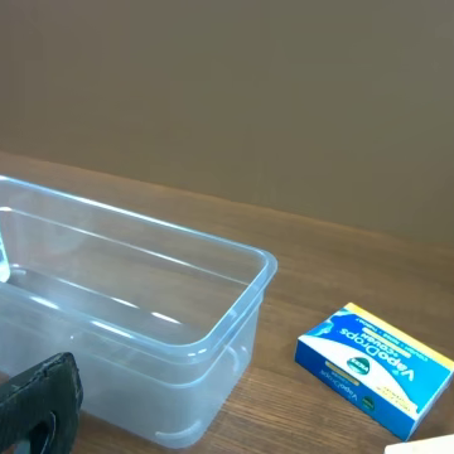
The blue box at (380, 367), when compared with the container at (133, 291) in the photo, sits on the right.
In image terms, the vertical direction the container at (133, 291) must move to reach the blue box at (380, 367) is down.
